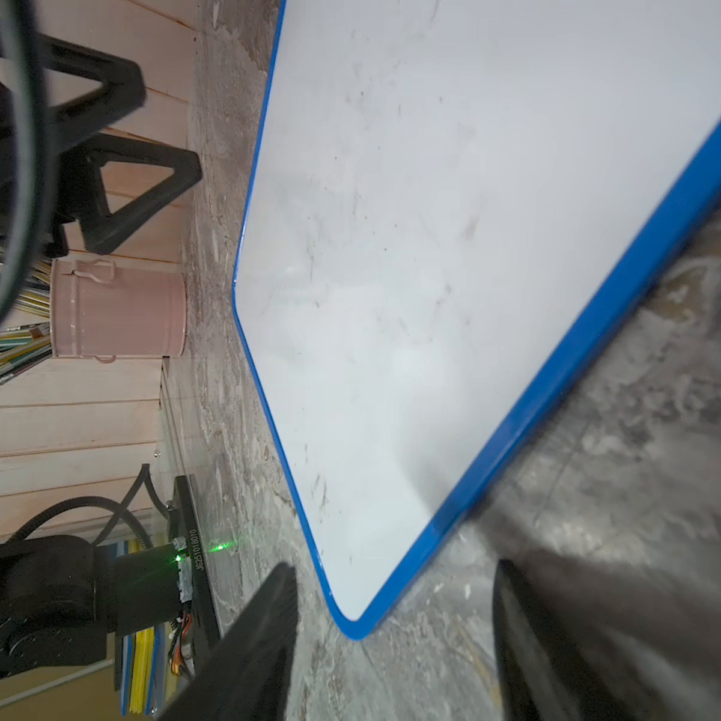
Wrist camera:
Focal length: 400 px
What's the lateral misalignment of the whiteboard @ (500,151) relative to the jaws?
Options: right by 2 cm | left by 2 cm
right by 2 cm
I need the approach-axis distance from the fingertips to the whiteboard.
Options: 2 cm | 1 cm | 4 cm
4 cm
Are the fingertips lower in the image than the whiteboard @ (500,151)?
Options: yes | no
yes
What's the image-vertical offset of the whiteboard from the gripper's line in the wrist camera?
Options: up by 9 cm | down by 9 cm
up by 9 cm
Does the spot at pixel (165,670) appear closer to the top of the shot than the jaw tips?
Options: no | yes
no
